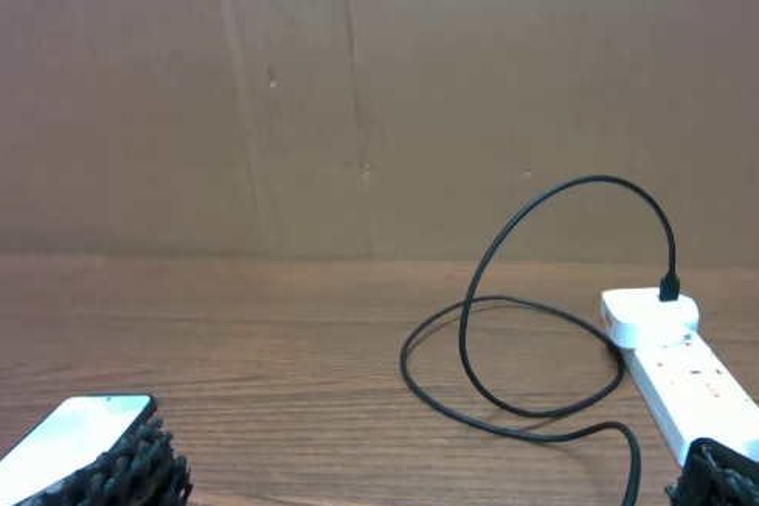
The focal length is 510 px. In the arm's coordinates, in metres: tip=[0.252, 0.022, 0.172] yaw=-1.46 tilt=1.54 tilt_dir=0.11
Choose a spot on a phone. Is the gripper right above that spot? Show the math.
Phone: pixel (83, 427)
Where the gripper would land: below the image
Offset right in the image ≈ -0.270 m
Offset up in the image ≈ 0.210 m
Image right, in the arm's axes = (cos(yaw), sin(yaw)) = (cos(-1.46), sin(-1.46)) = (0.111, -0.994)
Image up, in the arm's axes = (-sin(yaw), cos(yaw)) = (0.994, 0.111)
Move = offset right × image right + offset up × image up = -0.270 × (0.111, -0.994) + 0.210 × (0.994, 0.111) = (0.179, 0.292) m
Target = tip + move = (0.252, 0.022) + (0.179, 0.292) = (0.431, 0.314) m
Length of the move = √(0.179² + 0.292²) = 0.342 m
Lined up (within 0.02 m)? 0.342 ≥ 0.02, so no
